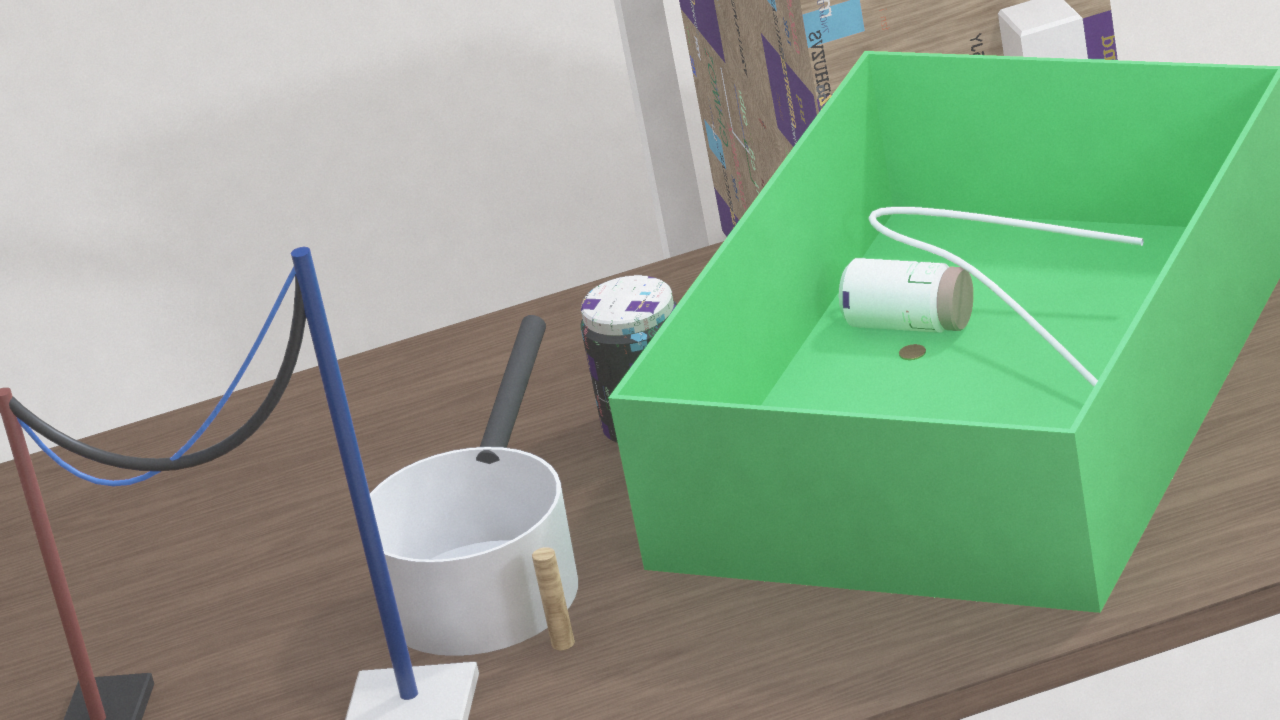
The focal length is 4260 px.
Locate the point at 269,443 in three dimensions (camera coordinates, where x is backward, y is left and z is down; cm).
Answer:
(-383.5, 33.4, 7.5)

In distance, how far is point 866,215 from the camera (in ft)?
12.907

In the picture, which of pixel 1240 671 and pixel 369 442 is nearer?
pixel 369 442

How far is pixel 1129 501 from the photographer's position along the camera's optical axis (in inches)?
135.10

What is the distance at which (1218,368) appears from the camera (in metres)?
3.628

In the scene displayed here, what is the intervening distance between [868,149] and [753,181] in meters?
1.328

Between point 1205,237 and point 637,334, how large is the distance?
1.611ft

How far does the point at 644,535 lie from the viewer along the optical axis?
3530 mm

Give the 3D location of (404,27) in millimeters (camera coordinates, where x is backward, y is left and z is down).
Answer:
(-6226, 344, -486)

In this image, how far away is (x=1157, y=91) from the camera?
12.505ft

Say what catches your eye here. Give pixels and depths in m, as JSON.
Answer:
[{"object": "jar", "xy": [905, 295], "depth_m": 3.763}, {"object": "pot", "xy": [472, 522], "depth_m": 3.613}]

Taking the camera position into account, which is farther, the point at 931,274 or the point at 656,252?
the point at 656,252

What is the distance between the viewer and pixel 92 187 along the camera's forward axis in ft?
19.538

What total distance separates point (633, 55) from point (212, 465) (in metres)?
1.469

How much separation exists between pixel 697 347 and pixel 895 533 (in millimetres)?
284

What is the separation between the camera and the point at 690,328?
3.590 metres

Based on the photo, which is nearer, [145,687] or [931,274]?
[145,687]

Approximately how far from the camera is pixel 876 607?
3444 millimetres
